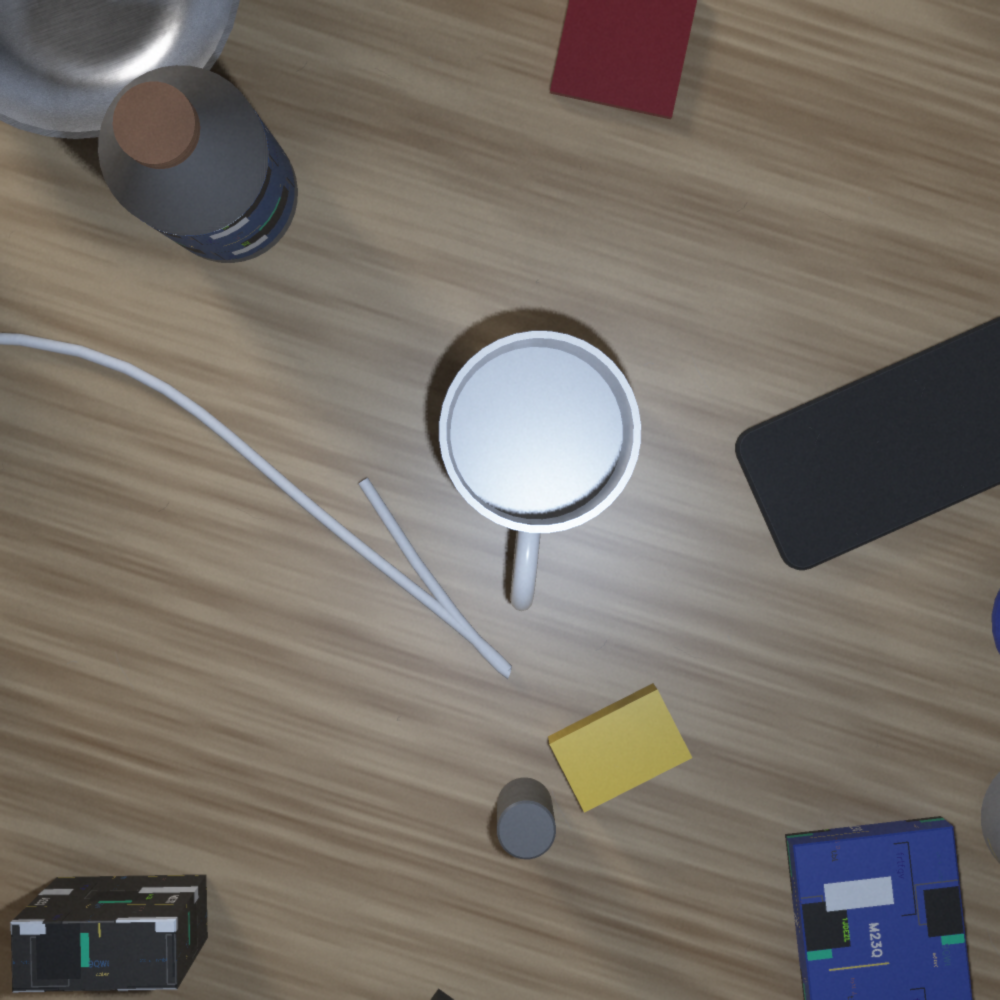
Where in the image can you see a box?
[110,933]

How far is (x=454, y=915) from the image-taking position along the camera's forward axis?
0.918m

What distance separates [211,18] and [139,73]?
0.043 meters

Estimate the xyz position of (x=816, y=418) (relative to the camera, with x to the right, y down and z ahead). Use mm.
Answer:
(146, -38, 904)

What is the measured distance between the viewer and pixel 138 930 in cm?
82.9

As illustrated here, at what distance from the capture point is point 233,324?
35.87 inches

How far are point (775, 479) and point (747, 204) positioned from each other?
0.129m

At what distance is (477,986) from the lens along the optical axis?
91.9 centimetres

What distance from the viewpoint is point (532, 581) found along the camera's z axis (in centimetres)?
84.8

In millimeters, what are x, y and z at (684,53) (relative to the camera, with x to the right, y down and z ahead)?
(85, -206, 902)

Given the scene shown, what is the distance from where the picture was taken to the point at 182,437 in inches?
35.92

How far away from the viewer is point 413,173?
2.983 feet

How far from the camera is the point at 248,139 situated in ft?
2.506

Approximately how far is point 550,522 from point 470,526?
6.4 cm

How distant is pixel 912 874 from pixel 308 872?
27.9 centimetres
